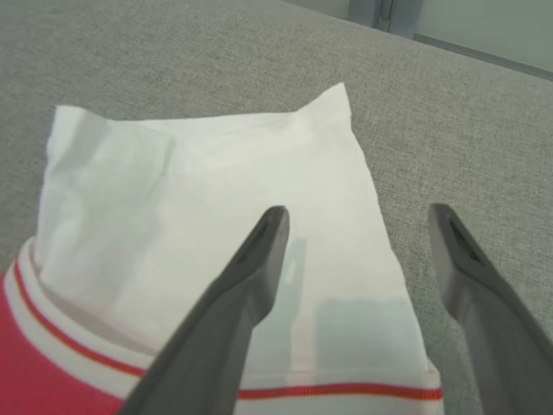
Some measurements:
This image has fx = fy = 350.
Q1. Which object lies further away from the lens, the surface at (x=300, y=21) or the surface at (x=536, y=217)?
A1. surface at (x=300, y=21)

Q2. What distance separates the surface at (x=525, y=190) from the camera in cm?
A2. 14.6

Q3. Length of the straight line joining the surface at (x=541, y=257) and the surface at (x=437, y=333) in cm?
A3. 6.0

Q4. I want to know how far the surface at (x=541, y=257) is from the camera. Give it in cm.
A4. 13.4

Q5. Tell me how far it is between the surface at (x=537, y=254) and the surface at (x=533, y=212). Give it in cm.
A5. 1.9

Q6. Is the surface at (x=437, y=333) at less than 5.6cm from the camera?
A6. Nope.

